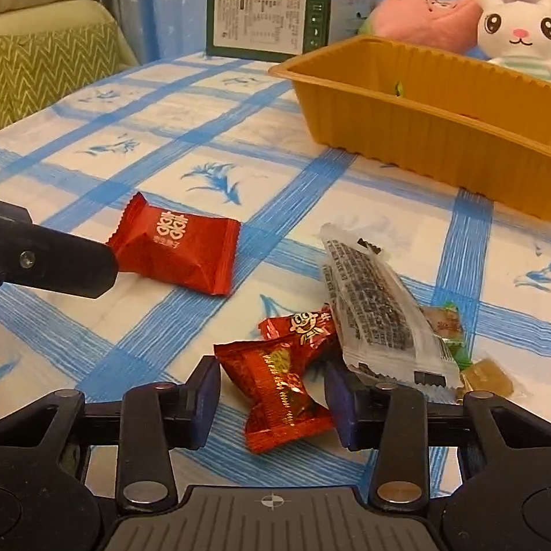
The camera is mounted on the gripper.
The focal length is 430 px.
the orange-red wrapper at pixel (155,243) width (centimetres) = 3.6
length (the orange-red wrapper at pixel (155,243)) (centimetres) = 6.3
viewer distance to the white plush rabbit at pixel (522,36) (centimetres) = 41.5
